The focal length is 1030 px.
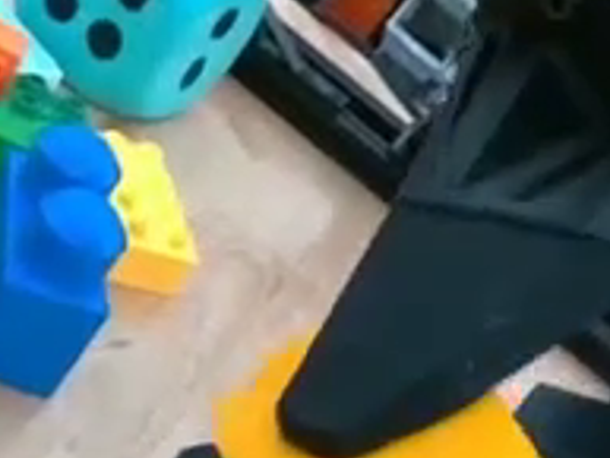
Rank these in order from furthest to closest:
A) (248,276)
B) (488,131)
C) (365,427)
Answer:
(248,276), (488,131), (365,427)

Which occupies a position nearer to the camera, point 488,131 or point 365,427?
point 365,427

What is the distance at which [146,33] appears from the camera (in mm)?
419

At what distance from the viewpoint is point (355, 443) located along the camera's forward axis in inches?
4.18

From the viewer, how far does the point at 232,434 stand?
0.118 metres

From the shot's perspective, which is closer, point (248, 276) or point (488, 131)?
point (488, 131)

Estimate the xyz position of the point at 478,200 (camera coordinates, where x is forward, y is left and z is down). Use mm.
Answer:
(135, -23, -3)

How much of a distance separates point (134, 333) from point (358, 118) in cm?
25.7

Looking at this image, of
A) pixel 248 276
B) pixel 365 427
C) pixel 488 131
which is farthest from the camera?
pixel 248 276

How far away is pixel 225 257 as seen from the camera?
41.3 centimetres

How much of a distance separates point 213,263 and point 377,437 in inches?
11.79

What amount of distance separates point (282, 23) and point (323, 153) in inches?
2.93

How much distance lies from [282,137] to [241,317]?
0.167 m

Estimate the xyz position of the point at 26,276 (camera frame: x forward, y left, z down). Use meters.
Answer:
(0.270, 0.074, 0.013)

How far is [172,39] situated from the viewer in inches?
16.58

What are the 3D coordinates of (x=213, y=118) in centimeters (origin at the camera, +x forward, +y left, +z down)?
(49.9, 4.4, -5.2)

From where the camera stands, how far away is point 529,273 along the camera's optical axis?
12.0 centimetres

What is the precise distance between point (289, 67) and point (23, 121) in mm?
232

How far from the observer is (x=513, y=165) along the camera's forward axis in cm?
13.9

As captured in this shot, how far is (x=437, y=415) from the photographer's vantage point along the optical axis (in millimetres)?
110

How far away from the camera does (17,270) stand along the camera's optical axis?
0.268 metres
